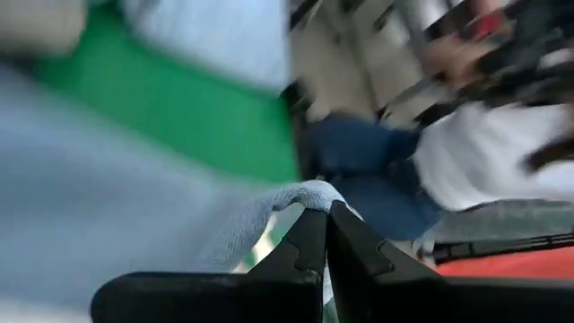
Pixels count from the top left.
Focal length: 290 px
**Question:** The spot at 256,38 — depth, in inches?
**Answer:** about 20.7 in

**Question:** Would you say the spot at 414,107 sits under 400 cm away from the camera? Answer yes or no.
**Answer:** yes

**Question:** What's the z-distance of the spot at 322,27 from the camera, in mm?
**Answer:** about 2461 mm

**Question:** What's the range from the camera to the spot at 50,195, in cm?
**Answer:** about 26.9 cm

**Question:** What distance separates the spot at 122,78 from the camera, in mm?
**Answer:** about 365 mm

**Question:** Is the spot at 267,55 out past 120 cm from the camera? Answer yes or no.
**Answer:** no

